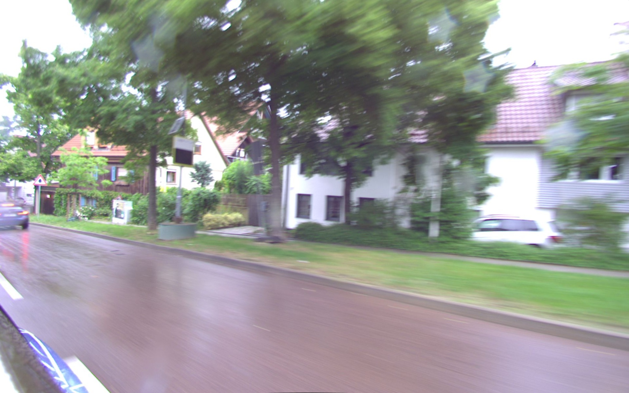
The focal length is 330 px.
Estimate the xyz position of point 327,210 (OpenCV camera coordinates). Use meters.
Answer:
(1.02, 0.83, 18.78)

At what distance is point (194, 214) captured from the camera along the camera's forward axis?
19065 millimetres

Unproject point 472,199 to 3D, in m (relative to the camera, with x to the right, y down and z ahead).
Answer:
(5.28, 0.14, 10.61)

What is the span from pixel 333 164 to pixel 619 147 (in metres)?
9.81

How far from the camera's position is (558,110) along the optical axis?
1490 centimetres

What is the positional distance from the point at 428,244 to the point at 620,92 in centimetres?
655

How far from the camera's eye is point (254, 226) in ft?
68.6

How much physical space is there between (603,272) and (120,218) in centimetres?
2508

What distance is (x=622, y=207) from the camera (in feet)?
29.1

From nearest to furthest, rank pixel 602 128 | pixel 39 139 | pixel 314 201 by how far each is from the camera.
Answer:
pixel 602 128 < pixel 314 201 < pixel 39 139

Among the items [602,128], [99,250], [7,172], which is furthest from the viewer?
[7,172]

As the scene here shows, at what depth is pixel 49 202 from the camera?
103 ft

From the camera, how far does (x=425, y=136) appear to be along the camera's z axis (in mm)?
16408

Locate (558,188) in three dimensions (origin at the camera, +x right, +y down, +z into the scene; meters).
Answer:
(11.00, -0.29, 14.46)

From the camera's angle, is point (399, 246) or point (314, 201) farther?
point (314, 201)

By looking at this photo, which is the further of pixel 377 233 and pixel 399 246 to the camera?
pixel 377 233

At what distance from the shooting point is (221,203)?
22.2 meters

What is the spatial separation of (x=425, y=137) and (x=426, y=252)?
7.65m

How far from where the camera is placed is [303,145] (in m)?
15.2

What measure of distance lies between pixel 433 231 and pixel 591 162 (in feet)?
17.3

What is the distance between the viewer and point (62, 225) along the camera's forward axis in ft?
57.2

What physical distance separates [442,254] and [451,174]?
4059 mm

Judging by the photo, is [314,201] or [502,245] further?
[314,201]
